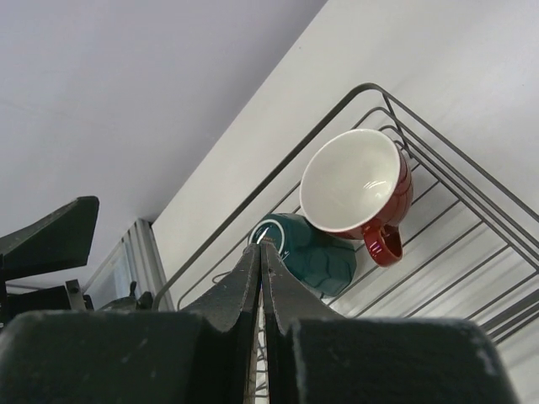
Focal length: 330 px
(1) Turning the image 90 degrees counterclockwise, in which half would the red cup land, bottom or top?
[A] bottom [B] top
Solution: B
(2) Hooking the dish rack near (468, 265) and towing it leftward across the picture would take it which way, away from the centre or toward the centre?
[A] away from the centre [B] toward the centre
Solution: B
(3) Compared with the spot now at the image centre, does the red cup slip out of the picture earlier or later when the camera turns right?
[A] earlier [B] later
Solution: B
